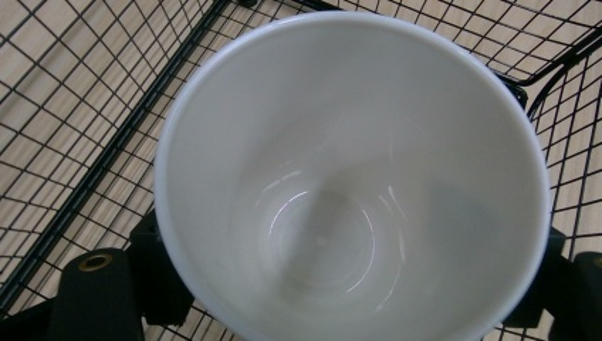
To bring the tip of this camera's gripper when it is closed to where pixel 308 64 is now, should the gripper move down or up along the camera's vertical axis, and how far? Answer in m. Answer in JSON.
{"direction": "up", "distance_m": 0.032}

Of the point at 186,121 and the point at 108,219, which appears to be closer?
the point at 186,121

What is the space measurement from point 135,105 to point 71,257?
3.52 inches

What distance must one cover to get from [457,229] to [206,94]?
6.1 centimetres

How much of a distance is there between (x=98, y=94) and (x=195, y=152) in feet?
0.54

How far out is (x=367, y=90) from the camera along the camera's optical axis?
7.7cm

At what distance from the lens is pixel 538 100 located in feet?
0.58

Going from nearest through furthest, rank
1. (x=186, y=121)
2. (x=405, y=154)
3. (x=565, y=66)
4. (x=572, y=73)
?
1. (x=186, y=121)
2. (x=405, y=154)
3. (x=565, y=66)
4. (x=572, y=73)

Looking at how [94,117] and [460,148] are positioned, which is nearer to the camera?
[460,148]

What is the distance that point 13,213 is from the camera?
0.17m

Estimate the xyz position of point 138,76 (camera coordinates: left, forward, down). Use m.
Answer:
(0.101, 0.191, -0.059)

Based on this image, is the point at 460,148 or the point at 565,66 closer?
the point at 460,148

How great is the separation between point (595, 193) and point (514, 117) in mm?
185

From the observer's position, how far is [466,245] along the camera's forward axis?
64mm

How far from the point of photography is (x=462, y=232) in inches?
2.63

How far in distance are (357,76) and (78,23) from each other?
0.22m

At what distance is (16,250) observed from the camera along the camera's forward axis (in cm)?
15.9

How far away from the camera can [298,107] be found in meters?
0.08

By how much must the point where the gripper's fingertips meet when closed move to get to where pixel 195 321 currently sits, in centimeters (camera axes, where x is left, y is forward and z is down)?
(6.1, 3.7, 6.7)

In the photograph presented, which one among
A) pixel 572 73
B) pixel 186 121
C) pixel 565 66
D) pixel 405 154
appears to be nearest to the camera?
pixel 186 121

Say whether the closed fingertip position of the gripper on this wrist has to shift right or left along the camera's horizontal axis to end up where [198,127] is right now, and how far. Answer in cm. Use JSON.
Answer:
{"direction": "left", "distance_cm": 3.0}

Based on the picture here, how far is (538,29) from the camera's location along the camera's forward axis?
0.703 ft

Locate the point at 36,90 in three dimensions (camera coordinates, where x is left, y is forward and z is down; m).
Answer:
(0.162, 0.186, -0.049)

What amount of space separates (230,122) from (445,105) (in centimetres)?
4.8

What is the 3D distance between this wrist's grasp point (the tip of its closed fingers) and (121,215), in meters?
0.12

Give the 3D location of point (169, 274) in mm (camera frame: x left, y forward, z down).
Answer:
(30, 69, 24)

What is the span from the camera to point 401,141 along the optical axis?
8.3 centimetres
